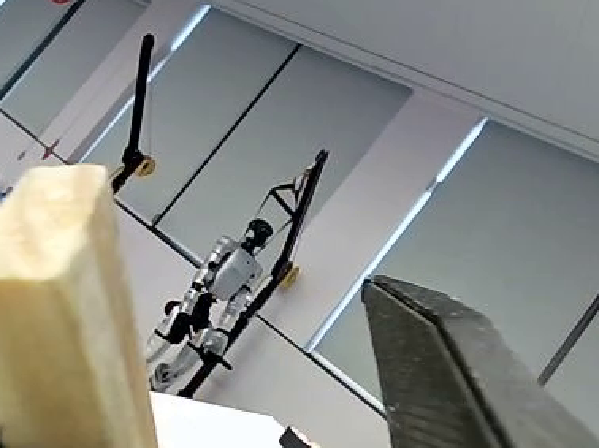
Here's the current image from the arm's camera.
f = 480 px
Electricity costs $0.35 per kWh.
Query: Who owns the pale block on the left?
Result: Can't tell from the photo
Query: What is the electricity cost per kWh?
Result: $0.35
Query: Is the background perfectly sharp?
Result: No, it's slightly blurry
Query: Tell which is farther away: point x=542, y=15 or point x=492, y=364.
Result: point x=542, y=15
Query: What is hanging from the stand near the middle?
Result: A silver and black humanoid robot
